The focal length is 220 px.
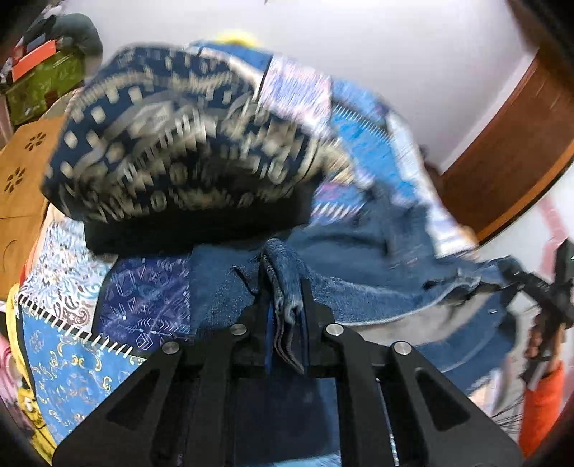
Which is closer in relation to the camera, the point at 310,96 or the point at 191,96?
the point at 191,96

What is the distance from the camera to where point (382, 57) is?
2.998ft

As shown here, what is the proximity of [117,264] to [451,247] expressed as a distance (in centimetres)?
53.9

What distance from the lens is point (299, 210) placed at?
0.217 metres

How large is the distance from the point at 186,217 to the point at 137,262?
0.280 feet

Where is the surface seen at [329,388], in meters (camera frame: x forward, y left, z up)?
(0.138, -0.033, -0.121)

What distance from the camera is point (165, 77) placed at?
0.133 meters

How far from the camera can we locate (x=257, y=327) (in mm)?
79

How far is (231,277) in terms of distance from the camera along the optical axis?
183 millimetres

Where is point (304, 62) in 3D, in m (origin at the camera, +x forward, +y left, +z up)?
(0.976, -0.094, 0.955)

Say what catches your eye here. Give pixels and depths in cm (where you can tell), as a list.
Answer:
- wooden box [21,172]
- patterned bedspread [107,305]: 14.6 cm
- blue denim jacket [358,259]: 23.2 cm
- orange sleeve [541,402]

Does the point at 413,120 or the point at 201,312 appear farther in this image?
the point at 413,120

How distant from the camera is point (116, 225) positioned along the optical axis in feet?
0.490

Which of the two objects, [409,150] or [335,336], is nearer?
[335,336]

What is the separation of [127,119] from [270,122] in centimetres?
9.2

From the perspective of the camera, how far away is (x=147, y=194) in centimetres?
12.3

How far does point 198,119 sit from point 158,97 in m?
0.035

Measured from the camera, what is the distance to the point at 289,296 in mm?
98
